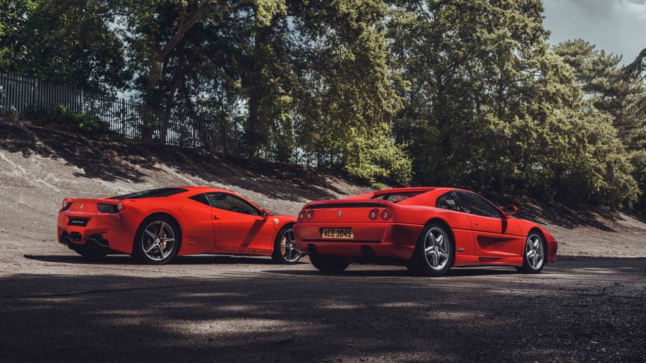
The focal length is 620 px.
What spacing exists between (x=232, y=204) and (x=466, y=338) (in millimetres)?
7065

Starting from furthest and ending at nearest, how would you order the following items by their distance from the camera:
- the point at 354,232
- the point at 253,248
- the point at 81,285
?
the point at 253,248 > the point at 354,232 > the point at 81,285

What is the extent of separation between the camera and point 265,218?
418 inches

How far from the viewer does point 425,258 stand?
26.9 ft

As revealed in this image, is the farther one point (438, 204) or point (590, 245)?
point (590, 245)

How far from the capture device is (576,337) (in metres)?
3.89

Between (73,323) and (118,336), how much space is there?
576 mm

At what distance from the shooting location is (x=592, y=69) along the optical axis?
2231 inches

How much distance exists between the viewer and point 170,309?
479cm

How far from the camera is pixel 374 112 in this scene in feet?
90.3

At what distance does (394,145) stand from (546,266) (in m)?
22.3

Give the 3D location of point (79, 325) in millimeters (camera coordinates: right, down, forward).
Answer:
(-1592, 942, 4078)

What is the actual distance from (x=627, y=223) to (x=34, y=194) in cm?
3750

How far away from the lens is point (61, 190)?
17.7 meters

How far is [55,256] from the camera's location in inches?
397

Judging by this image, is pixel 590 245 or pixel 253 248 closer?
pixel 253 248

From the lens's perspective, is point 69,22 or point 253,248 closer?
point 253,248

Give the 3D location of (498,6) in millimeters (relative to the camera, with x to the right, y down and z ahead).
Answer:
(9507, -9489, 33938)

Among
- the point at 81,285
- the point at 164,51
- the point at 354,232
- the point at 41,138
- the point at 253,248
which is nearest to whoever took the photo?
the point at 81,285

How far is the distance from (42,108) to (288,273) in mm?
17257

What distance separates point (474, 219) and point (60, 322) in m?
6.30

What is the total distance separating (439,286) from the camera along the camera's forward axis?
6.92 meters

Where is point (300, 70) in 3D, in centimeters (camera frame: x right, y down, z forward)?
(-96, -479, 2692)
